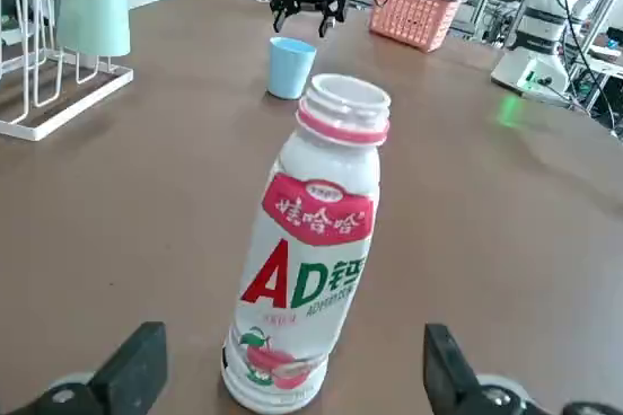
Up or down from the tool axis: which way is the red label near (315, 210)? Up.
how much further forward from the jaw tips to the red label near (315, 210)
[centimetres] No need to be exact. 4 cm forward.
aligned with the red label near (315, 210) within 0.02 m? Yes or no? No.
